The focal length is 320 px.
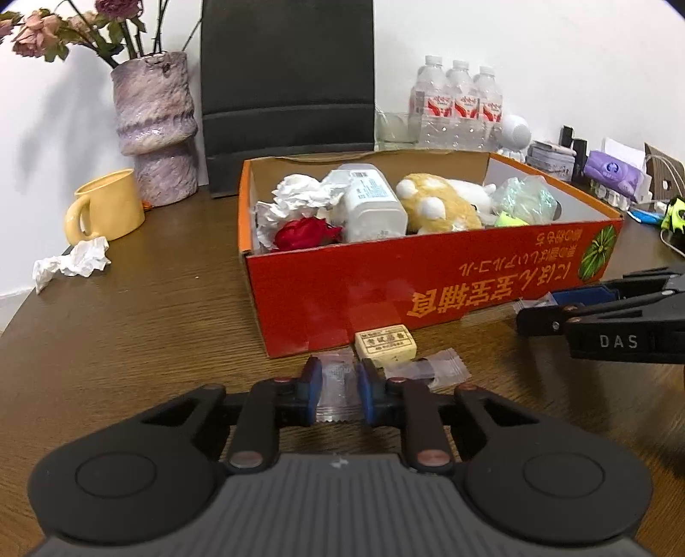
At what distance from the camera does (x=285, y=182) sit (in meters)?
0.224

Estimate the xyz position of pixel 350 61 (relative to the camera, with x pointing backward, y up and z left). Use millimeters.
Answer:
(-378, 326, -14)

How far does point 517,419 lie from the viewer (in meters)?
0.073

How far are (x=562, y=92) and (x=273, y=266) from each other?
0.874 meters

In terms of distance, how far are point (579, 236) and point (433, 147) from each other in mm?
420

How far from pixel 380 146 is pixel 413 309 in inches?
17.03

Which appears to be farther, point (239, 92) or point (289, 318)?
point (239, 92)

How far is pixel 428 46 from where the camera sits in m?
0.473

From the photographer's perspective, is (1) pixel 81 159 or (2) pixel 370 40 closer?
(2) pixel 370 40

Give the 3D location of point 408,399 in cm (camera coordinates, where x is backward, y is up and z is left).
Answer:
(-9.0, -3.4, -2.0)

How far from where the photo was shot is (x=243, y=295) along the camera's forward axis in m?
0.240

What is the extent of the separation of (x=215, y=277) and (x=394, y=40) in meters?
0.532

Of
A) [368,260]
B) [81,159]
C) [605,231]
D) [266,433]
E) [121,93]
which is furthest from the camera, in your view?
[81,159]

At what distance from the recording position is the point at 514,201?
11.77 inches

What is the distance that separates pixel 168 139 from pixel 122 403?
37.9cm

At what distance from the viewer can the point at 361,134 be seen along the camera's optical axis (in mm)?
446

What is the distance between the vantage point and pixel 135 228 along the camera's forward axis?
36.8 centimetres

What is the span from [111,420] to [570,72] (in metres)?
1.040

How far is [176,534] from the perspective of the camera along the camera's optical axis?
1.37 inches

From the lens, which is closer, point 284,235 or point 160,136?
point 284,235

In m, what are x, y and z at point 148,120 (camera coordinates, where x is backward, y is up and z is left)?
(-0.346, 0.235, 0.270)

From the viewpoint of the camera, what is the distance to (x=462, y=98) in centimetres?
49.6

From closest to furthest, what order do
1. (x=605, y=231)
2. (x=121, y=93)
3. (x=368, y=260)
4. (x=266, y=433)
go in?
(x=266, y=433), (x=368, y=260), (x=605, y=231), (x=121, y=93)
